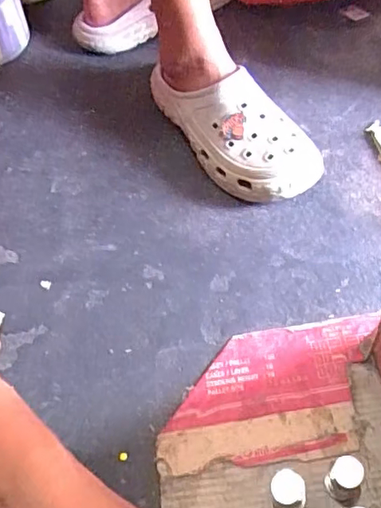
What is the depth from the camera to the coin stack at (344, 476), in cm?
42.7
